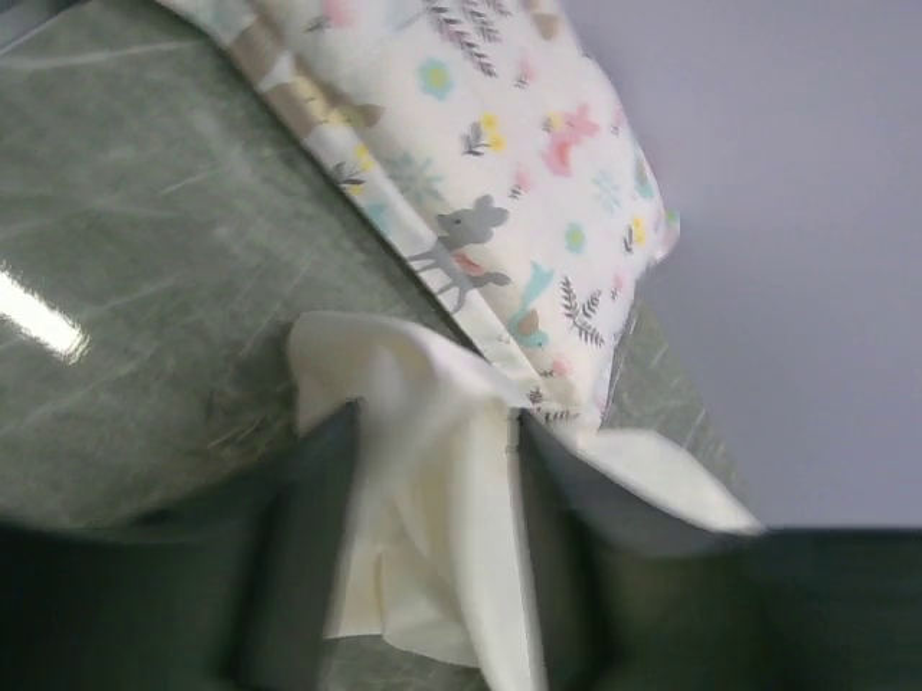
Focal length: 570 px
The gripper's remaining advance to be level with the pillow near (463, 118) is 269 mm.
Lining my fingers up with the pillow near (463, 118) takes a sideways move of 5 mm to the right.
